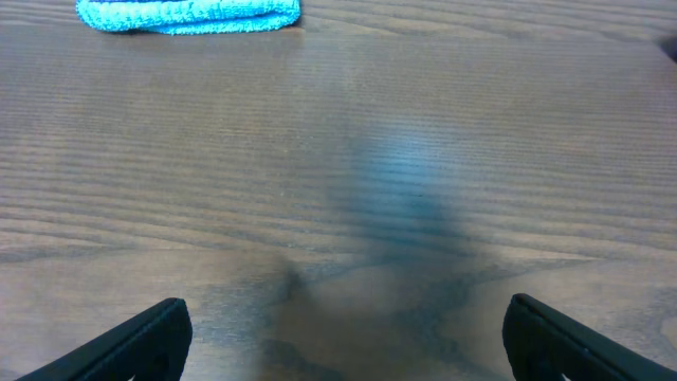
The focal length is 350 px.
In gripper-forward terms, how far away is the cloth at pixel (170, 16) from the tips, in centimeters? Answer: Estimated 21.2 cm.
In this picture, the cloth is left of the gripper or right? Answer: Left, as far as I can tell.
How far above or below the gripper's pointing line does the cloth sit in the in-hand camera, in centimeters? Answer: Should be 7.7 cm up.
